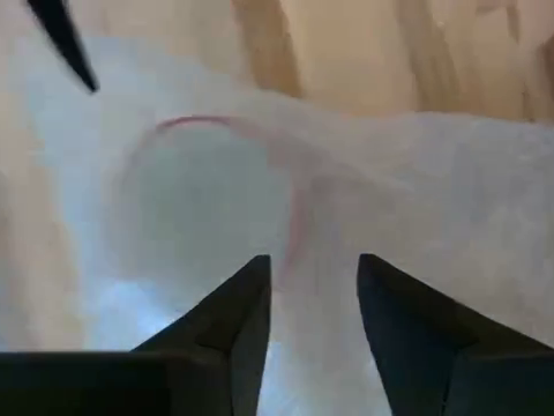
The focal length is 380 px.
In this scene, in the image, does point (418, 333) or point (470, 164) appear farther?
point (470, 164)

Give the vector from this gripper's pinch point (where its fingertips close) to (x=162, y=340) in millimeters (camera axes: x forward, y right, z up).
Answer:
(-49, -30, -2)

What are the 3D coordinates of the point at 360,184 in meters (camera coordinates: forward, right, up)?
(0.235, 0.053, 0.015)

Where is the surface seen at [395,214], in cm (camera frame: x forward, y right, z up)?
(23.1, 7.3, -0.4)

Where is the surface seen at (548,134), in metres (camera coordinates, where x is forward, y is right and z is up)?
(0.208, 0.154, 0.042)

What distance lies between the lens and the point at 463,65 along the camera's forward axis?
0.716 feet

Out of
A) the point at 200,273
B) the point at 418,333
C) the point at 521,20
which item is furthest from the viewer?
the point at 200,273

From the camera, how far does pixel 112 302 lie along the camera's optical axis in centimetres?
28.3

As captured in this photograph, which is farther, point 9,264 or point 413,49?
point 9,264

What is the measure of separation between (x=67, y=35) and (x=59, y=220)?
0.201m

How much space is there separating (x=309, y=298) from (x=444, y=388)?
0.614 feet

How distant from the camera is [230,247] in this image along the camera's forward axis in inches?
10.17

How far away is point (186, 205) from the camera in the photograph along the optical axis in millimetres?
266

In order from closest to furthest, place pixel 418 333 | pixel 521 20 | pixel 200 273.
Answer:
pixel 418 333 → pixel 521 20 → pixel 200 273

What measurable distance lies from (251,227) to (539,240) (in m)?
0.174

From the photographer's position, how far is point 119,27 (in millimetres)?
274

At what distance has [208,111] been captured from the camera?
0.851 ft

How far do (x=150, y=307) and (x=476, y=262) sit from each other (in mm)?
222

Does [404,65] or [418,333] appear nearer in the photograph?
[418,333]

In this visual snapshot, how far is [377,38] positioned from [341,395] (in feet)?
0.750

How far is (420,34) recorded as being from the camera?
0.223 meters

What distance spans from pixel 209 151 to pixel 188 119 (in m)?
0.028

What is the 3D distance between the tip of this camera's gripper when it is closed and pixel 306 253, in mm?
137

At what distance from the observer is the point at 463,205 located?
22.1cm

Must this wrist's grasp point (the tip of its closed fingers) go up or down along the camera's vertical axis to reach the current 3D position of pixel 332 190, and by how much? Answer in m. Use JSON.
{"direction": "up", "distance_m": 0.030}

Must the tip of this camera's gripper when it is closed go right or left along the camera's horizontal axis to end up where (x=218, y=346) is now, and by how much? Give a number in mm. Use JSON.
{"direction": "left", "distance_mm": 21}

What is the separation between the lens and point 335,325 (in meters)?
0.242
